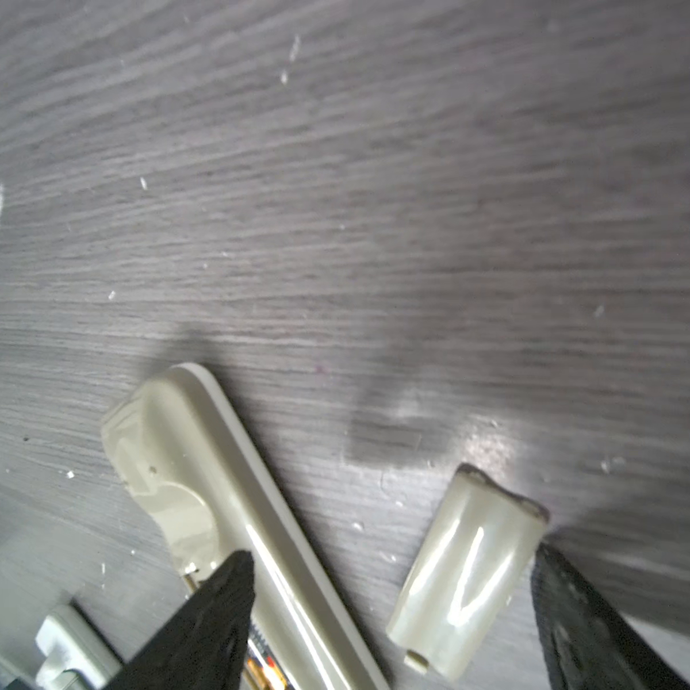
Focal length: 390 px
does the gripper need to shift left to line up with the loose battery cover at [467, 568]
Nope
